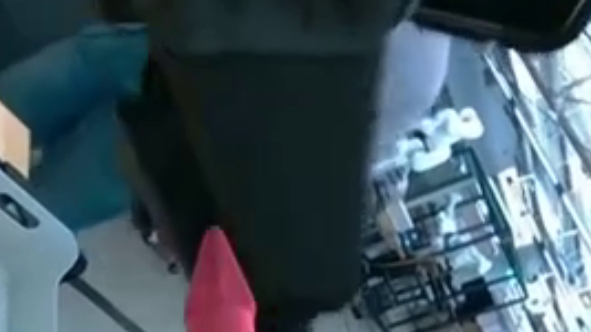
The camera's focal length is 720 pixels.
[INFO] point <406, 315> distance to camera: 4706 millimeters
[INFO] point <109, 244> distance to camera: 2914 millimeters
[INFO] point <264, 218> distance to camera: 98 millimeters
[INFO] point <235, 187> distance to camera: 102 millimeters
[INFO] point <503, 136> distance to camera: 4689 millimeters
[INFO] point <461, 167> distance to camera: 4638 millimeters
